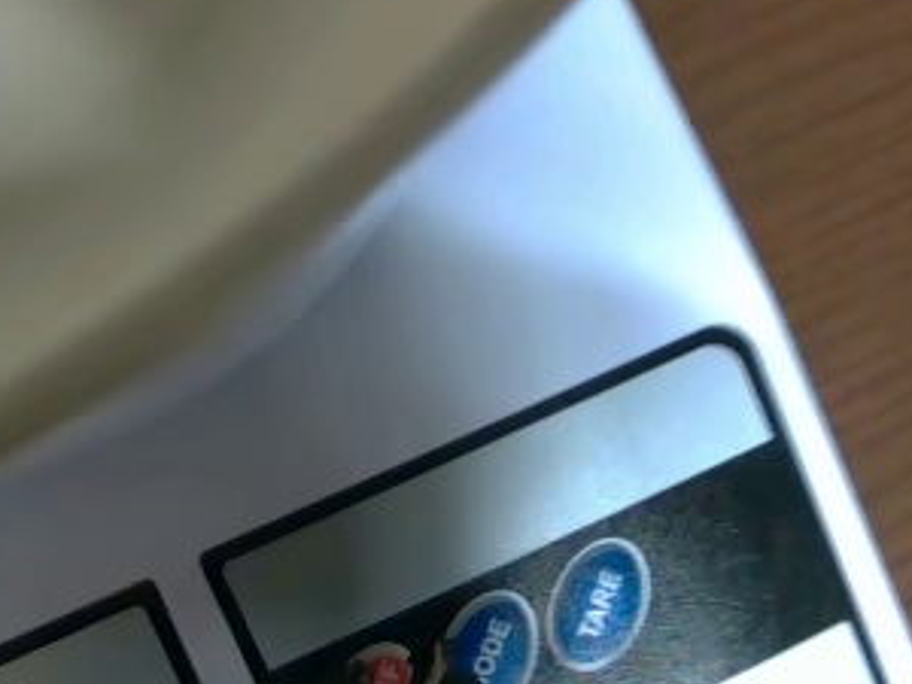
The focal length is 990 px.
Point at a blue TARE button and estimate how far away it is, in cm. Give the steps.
Location: (597, 609)
Edges: (598, 542), (598, 667)
Span in pixels = 667 - 542 = 125 px
True span: about 1.4 cm
Distance from the camera = focal length * true span / span in pixels = 990 * 1.4 / 125 = 11.1 cm
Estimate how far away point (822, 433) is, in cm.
11.6
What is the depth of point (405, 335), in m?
0.111
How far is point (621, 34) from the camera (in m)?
0.118
